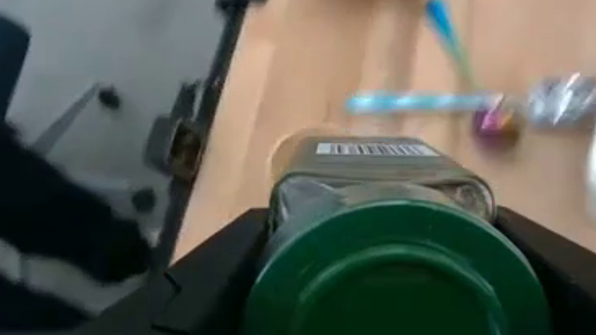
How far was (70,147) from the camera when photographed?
1646 mm

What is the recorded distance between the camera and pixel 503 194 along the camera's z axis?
0.405 metres

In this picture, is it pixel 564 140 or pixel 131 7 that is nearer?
pixel 564 140

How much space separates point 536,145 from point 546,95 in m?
0.041

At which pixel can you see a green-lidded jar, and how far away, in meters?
(393, 290), 0.069 meters

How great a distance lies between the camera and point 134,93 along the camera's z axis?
165.0 centimetres

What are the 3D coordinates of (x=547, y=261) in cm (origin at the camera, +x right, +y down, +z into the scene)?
(3.7, 1.4, 7.7)

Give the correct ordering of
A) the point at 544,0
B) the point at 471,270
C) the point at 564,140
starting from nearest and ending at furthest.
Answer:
the point at 471,270
the point at 564,140
the point at 544,0

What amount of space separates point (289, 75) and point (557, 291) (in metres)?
0.448

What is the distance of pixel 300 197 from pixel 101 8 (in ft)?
6.377

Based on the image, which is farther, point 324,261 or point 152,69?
point 152,69

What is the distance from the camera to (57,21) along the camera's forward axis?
1.866 metres

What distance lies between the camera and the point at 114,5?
5.949ft

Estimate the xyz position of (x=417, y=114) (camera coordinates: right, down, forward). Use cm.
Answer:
(10.4, -4.6, 45.0)

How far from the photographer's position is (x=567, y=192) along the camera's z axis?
390mm

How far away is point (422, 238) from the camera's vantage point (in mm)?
71

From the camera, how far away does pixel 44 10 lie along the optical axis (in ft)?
6.269

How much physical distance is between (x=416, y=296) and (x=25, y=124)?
6.233 feet
